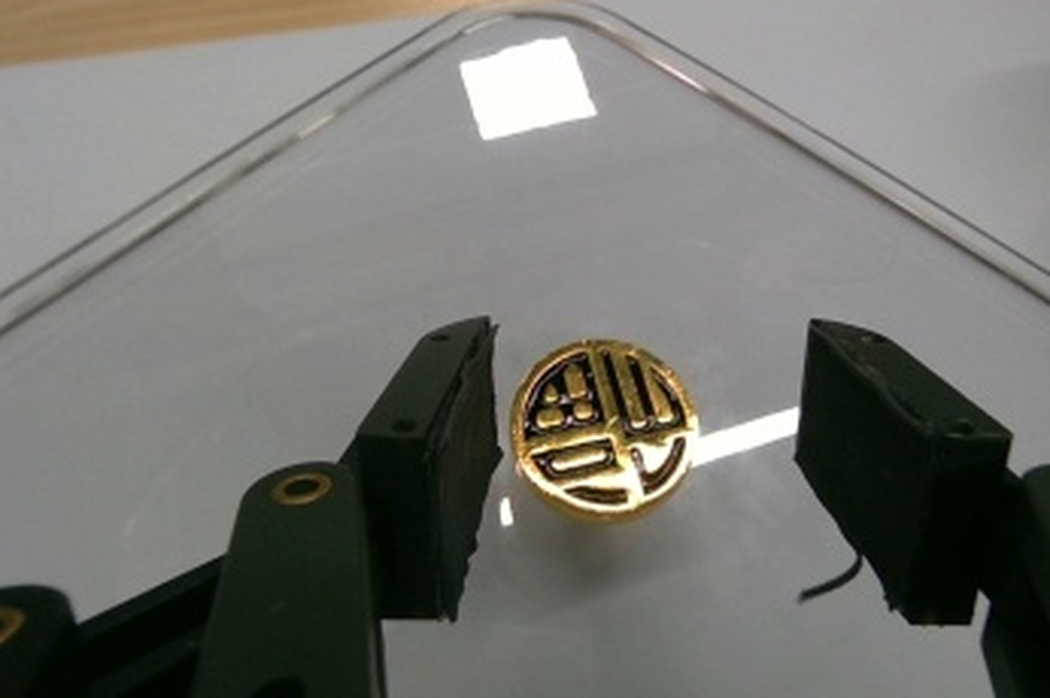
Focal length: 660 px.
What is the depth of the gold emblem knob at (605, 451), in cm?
11.2
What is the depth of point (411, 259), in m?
0.166
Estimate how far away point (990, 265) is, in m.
0.185
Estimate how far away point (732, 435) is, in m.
0.152
